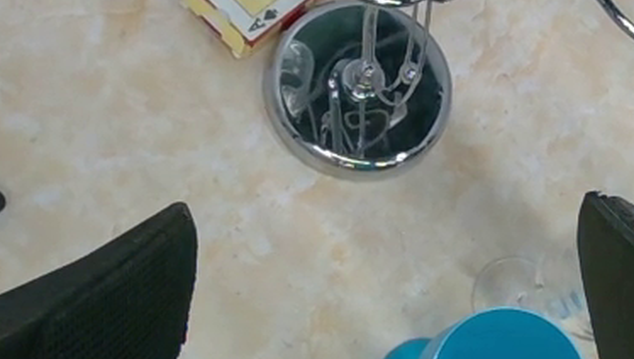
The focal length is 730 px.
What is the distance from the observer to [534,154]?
58.3 centimetres

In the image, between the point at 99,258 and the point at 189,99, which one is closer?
the point at 99,258

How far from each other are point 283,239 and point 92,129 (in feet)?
0.520

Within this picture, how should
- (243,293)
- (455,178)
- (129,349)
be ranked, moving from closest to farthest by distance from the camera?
(129,349) → (243,293) → (455,178)

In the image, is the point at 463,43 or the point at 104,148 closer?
the point at 104,148

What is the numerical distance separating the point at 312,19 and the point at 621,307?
0.474 metres

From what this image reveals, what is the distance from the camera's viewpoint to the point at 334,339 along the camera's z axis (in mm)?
526

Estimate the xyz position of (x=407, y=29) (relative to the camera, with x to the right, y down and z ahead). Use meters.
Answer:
(0.073, -0.120, 0.574)

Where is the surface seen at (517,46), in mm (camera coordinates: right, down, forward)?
(172, -114, 607)

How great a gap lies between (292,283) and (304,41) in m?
0.182

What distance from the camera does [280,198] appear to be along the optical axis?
54.8 cm

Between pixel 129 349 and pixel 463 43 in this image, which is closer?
pixel 129 349

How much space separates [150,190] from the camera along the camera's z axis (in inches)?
21.17

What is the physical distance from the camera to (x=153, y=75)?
1.838ft

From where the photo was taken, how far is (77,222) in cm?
52.6

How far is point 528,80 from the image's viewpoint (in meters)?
0.601

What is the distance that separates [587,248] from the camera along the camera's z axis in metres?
0.139

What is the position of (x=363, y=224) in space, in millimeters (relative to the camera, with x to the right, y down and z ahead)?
(36, 33, 550)

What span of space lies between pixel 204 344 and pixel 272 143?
151mm

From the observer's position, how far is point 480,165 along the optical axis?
575mm

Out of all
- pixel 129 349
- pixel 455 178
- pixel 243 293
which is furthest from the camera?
pixel 455 178

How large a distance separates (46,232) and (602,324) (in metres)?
0.456

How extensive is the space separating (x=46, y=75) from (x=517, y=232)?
1.219ft
